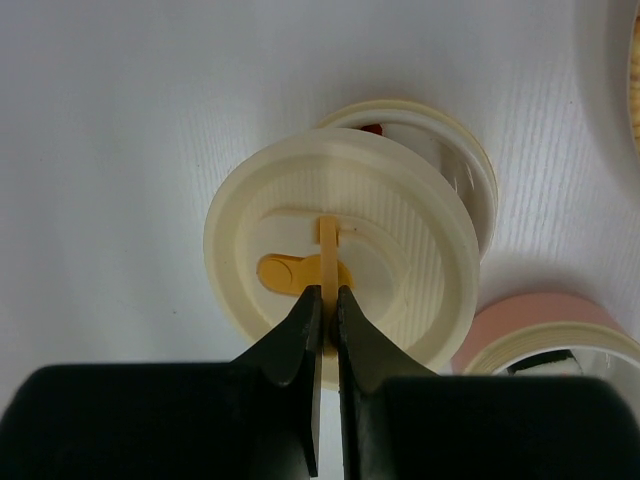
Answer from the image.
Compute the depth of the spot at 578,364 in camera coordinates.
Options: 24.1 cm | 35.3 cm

24.1 cm

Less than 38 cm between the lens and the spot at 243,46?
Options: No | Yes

Yes

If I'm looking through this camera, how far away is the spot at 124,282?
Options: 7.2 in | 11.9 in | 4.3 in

11.9 in

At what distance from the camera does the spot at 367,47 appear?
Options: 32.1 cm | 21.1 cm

21.1 cm

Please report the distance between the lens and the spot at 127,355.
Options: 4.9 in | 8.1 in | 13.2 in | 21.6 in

13.2 in

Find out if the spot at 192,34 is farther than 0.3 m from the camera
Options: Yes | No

No

